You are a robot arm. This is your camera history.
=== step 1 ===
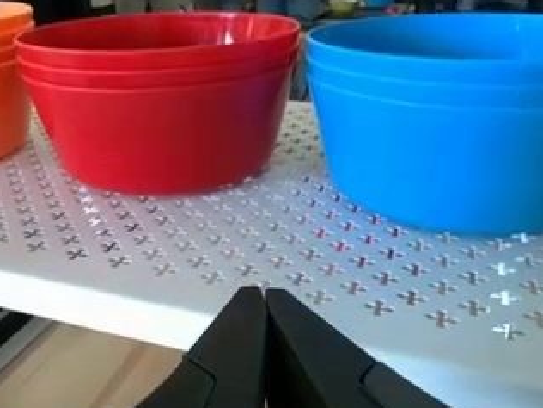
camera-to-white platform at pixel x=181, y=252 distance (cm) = 18.5
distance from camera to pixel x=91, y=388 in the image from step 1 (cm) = 34.7
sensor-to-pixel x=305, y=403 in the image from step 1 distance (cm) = 7.5
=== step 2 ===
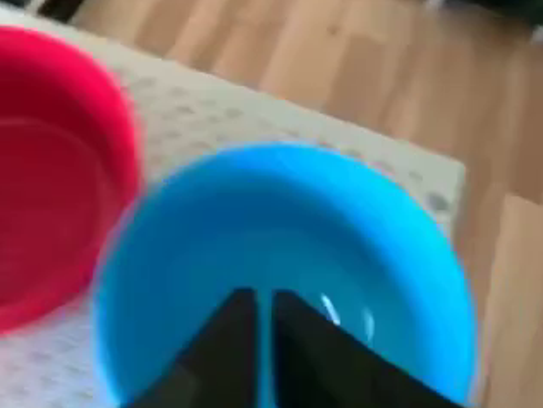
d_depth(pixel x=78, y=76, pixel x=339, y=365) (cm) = 14.9
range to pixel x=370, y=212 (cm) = 23.0
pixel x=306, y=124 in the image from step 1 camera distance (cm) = 32.1
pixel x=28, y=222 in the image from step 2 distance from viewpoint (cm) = 23.2
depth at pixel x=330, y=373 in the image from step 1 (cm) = 7.2
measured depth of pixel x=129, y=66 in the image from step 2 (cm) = 30.6
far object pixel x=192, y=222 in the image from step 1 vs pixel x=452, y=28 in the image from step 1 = pixel x=452, y=28 in the image from step 1
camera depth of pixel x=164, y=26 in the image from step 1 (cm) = 29.1
